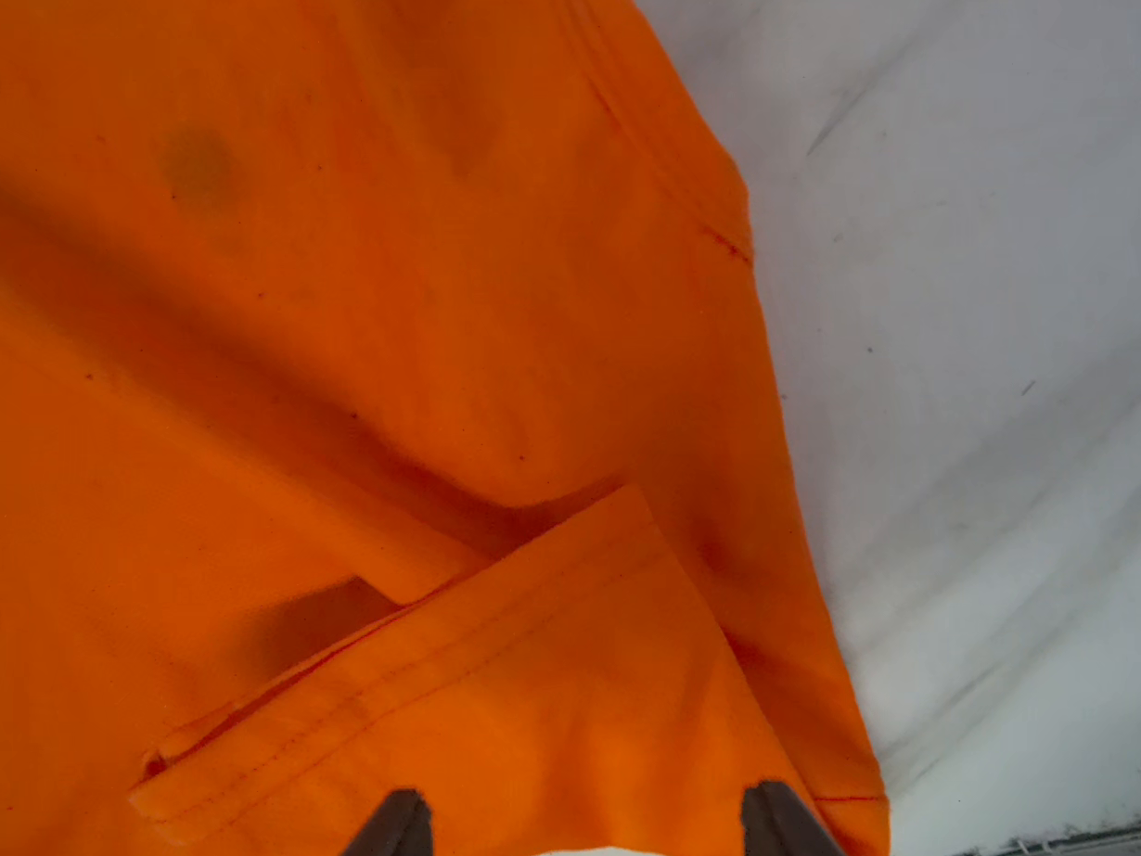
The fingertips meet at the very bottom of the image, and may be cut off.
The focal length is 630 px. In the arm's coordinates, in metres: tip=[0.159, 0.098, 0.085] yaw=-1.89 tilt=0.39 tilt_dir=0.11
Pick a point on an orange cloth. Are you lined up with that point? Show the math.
Orange cloth: at (249, 466)
Spot straight below the gripper: (625, 668)
Error right in the picture ≈ -0.093 m
Error up in the picture ≈ 0.044 m
Picture right, in the arm's axes = (cos(yaw), sin(yaw)) = (cos(-1.89), sin(-1.89)) = (-0.314, -0.949)
Picture up, in the arm's axes = (-sin(yaw), cos(yaw)) = (0.949, -0.314)
Move = error right · picture right + error up · picture up = -0.093 · (-0.314, -0.949) + 0.044 · (0.949, -0.314) = (0.071, 0.074) m
New position = tip + move = (0.159, 0.098) + (0.071, 0.074) = (0.230, 0.172) m
Distance to move = √(0.071² + 0.074²) = 0.103 m
Lined up (within 0.02 m)? 0.103 ≥ 0.02, so no
